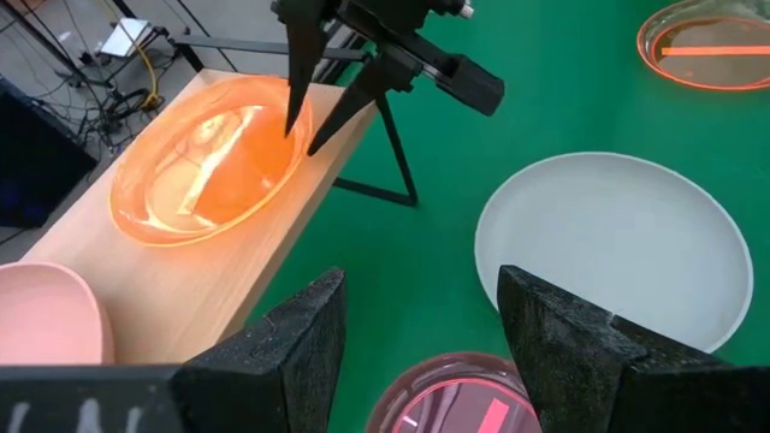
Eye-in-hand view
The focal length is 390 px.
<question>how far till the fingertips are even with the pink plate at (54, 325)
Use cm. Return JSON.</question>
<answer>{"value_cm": 11.0}</answer>
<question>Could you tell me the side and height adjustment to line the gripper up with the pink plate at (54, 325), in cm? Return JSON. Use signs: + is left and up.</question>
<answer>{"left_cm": 22.2, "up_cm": -9.1}</answer>
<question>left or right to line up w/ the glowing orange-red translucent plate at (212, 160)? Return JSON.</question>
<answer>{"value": "left"}</answer>
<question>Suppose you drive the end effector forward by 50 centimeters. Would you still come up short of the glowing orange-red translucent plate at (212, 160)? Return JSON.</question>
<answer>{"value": false}</answer>
